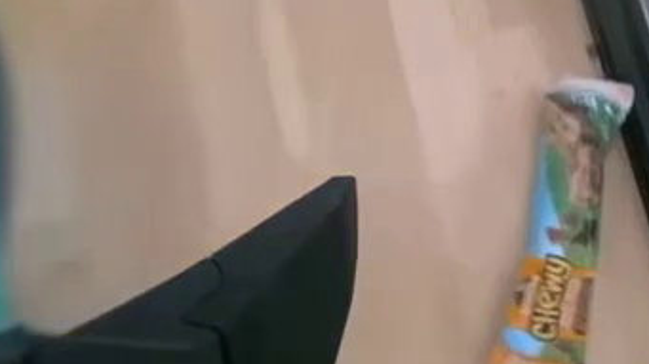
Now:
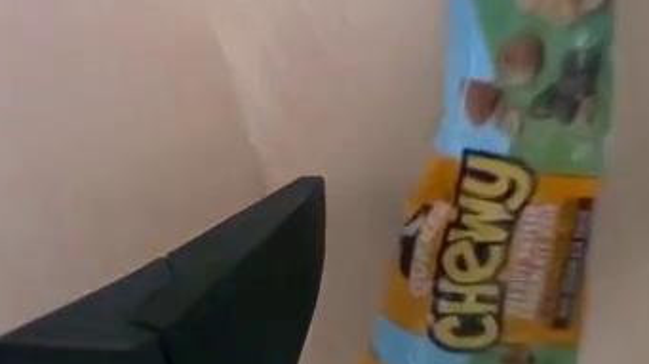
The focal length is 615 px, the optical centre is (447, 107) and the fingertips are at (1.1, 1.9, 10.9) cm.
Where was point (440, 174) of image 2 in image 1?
[535, 263]
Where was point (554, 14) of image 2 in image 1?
[581, 205]
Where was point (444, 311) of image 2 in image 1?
[536, 321]
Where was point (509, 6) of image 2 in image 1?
[565, 201]
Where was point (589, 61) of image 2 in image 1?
[595, 225]
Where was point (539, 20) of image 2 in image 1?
[575, 207]
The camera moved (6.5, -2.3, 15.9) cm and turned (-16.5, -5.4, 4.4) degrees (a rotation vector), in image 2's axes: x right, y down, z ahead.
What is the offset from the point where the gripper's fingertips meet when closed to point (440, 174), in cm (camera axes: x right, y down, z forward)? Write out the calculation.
In image 1: (535, 263)
Lens distortion: small
Without the rotation = (535, 263) rotated by (16.5, 5.4, -4.4) degrees = (597, 75)
Parallax in x = 597 − 440 = 157 px
Pixels from centre = 597 − 447 = 150 px
Depth = (focal length × move right − pixels from centre × move ahead) / parallax = (615 × 6.5 − 150 × 15.9) / 157 = (3997.5 − 2385) / 157 = 1612.5 / 157 = 10.3 cm
Right of the camera = (x − centre x) × depth / focal length = (440 − 447) × 10.3 / 615 = -0.1 cm
Down from the camera = (y − centre y) × depth / focal length = (174 − 107) × 10.3 / 615 = 1.1 cm
From the fingertips = (right, down, depth) − fingertips = (-0.1, 1.1, 10.3) − (1.1, 1.9, 10.9) = (-1.2, -0.8, -0.6) cm
Between the fingers? yes
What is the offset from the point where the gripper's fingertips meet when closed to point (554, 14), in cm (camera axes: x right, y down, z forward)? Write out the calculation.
In image 1: (581, 205)
Lens distortion: small
Without the rotation = (581, 205) rotated by (16.5, 5.4, -4.4) degrees = (644, 14)
Parallax in x = 644 − 554 = 90 px
Pixels from centre = 644 − 447 = 197 px
Depth = (focal length × move right − pixels from centre × move ahead) / parallax = (615 × 6.5 − 197 × 15.9) / 90 = (3997.5 − 3132.3) / 90 = 865.2 / 90 = 9.6 cm
Right of the camera = (x − centre x) × depth / focal length = (554 − 447) × 9.6 / 615 = 1.7 cm
Down from the camera = (y − centre y) × depth / focal length = (14 − 107) × 9.6 / 615 = -1.5 cm
From the fingertips = (right, down, depth) − fingertips = (1.7, -1.5, 9.6) − (1.1, 1.9, 10.9) = (0.6, -3.4, -1.3) cm
Between the fingers? no
